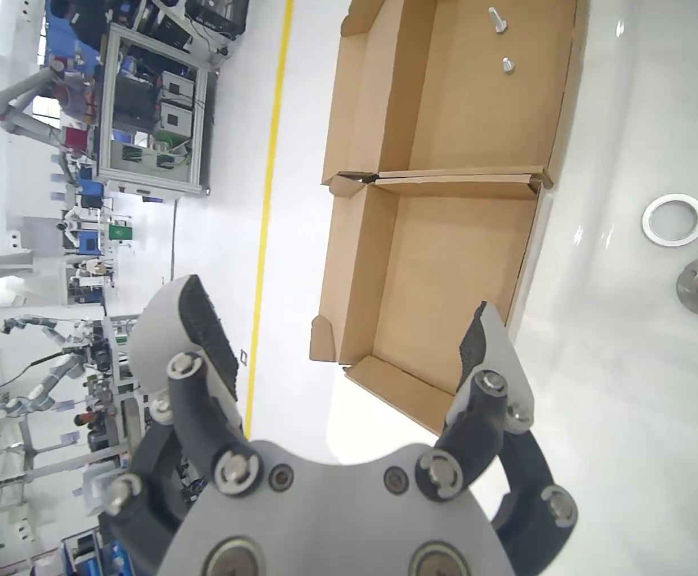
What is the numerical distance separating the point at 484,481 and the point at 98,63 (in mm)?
3777

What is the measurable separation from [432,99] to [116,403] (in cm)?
431.3

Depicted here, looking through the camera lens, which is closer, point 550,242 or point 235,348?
point 550,242

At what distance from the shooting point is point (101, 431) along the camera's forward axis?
336.8 cm

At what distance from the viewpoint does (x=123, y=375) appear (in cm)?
310.1

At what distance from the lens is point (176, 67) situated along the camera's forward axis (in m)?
2.419

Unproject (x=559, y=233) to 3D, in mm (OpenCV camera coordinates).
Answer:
(241, -62, 308)

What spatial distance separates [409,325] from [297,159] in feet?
5.294

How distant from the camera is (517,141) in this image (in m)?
0.334

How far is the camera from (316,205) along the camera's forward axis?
1.626 meters

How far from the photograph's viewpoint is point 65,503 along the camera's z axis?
338.3 cm

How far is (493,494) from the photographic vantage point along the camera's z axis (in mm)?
364

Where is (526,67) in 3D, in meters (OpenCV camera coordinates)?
(0.218, -0.270, 0.318)

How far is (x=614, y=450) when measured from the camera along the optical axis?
0.910ft

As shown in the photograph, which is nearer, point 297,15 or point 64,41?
point 297,15

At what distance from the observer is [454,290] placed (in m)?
0.395

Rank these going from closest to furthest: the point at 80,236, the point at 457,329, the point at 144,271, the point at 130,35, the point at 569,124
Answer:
the point at 569,124, the point at 457,329, the point at 130,35, the point at 144,271, the point at 80,236

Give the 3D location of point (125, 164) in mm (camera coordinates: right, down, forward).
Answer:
(-2020, -1121, 2270)

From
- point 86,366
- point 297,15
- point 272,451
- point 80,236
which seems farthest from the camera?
point 80,236

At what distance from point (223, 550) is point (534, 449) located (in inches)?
3.25

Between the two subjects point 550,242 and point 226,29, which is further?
point 226,29

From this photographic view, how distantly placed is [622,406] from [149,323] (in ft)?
1.378

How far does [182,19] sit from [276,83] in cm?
133.7
